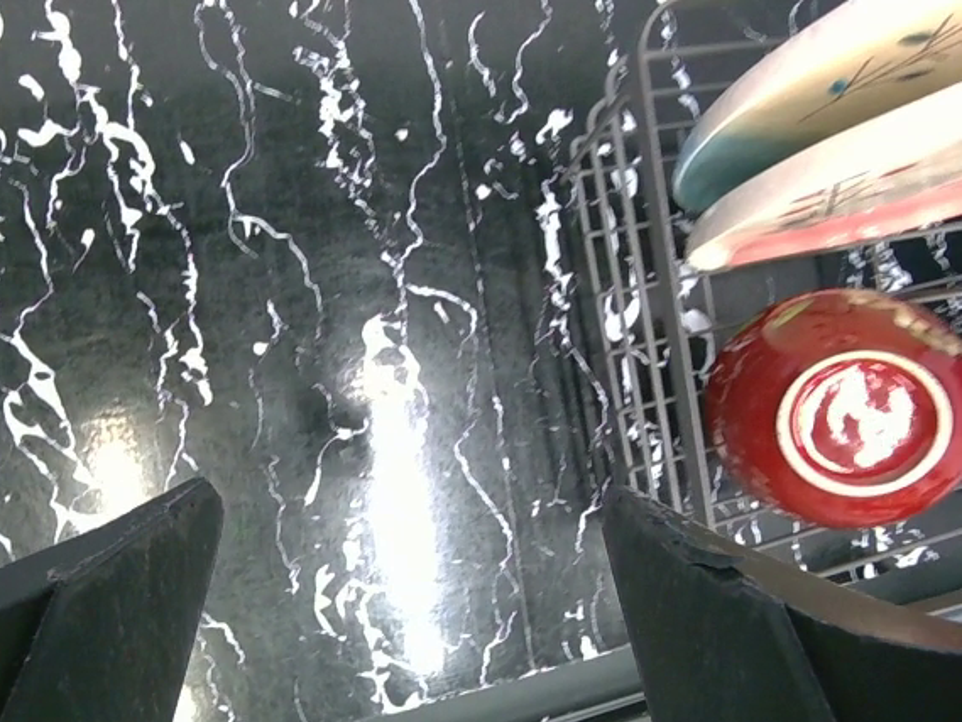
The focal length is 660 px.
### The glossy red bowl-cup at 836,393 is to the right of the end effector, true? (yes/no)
Yes

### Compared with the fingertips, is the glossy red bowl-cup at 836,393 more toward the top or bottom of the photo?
Top.

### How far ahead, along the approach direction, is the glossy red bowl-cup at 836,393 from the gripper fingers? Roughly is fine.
Approximately 10cm.

